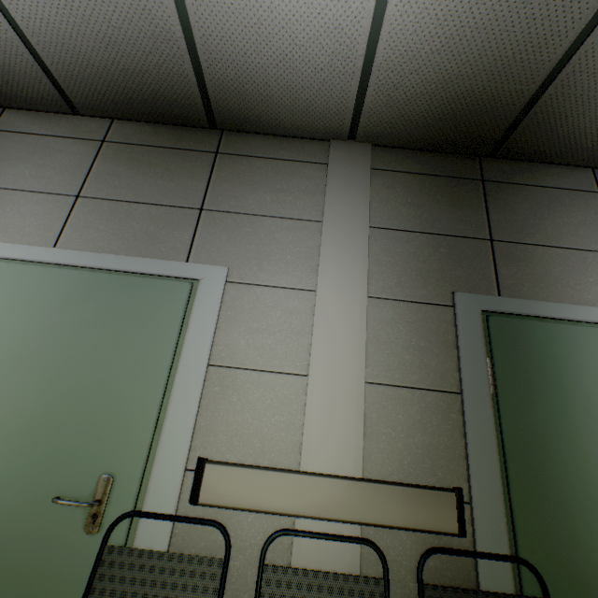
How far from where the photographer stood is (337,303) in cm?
170

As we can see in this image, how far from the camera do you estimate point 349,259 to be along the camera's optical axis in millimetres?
1805

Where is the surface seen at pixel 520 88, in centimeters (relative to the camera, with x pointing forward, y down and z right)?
(171, -120, 127)

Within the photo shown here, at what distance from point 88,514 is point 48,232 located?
1591mm

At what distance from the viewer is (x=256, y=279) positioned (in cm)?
177

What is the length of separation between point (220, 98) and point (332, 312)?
62.2 inches

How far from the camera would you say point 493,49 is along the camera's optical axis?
155 centimetres

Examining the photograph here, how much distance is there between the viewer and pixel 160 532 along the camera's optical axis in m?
1.29

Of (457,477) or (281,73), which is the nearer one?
(457,477)

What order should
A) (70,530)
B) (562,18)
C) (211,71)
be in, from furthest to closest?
(211,71) → (562,18) → (70,530)

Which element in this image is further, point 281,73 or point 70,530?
point 281,73

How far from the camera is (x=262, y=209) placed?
195 cm

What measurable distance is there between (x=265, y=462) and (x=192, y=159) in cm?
197

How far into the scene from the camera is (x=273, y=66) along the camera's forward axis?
1.74 m

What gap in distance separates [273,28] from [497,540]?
2.69m

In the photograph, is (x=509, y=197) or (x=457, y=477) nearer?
(x=457, y=477)

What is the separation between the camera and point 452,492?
1.36 metres

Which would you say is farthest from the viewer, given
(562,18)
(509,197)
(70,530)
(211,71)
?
(509,197)

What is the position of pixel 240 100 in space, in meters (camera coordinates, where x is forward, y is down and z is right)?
(1.95, -1.30, -0.38)

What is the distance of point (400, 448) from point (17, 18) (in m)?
3.07

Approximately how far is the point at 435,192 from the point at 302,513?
6.69 ft

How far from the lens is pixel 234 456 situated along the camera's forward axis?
4.71 feet

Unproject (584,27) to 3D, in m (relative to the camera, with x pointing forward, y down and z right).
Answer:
(1.44, -1.31, 1.38)
